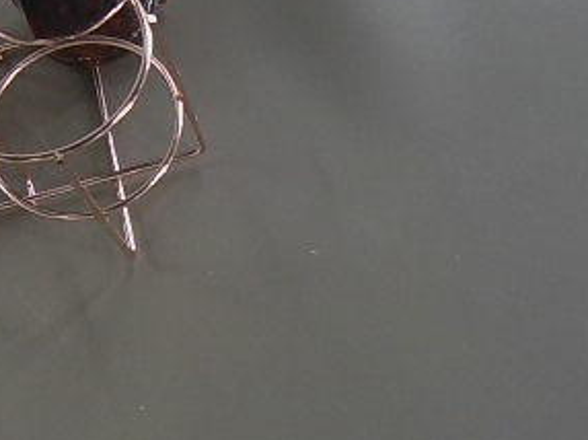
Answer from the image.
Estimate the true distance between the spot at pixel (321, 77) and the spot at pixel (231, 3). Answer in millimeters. 64 mm.
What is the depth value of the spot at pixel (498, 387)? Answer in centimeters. 41.8 cm.
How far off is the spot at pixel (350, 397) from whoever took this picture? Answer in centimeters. 42.1 cm.
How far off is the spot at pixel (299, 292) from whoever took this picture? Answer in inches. 17.3 in.
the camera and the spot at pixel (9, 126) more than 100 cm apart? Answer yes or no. No.
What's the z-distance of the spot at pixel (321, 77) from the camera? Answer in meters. 0.476 m.
